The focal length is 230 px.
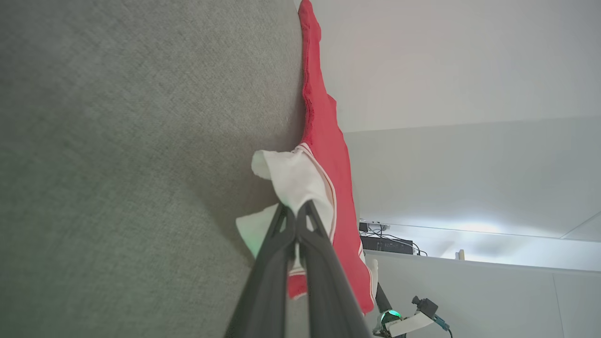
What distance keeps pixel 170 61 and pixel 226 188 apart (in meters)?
0.093

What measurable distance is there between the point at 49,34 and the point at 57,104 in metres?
0.029

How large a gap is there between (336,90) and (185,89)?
545 millimetres

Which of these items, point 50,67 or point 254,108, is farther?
point 254,108

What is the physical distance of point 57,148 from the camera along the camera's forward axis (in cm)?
9.5

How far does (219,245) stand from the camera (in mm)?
175

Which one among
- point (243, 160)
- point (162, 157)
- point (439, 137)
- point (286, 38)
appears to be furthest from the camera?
point (439, 137)

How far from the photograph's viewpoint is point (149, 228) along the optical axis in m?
0.129

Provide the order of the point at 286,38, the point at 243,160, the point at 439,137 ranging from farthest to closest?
the point at 439,137 → the point at 286,38 → the point at 243,160

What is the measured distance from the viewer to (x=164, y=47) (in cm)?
13.4

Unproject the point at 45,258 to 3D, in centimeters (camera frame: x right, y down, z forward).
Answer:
(-10.8, 4.1, 9.2)

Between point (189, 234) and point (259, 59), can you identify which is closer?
point (189, 234)

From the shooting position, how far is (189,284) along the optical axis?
6.11 inches

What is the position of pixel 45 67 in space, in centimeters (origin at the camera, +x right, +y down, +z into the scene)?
(-10.5, -4.0, 8.9)

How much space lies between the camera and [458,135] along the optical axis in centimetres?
66.5

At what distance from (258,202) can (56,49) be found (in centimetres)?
16.3

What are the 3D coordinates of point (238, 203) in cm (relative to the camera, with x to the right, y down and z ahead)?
(-5.0, 3.4, 19.1)

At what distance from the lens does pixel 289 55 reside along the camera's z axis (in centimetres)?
27.8

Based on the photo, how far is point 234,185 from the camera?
0.186 metres

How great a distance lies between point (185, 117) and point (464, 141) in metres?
0.774

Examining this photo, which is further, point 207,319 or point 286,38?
point 286,38

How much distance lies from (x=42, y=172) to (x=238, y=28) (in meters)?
0.165

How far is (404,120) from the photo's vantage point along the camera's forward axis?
66.1cm
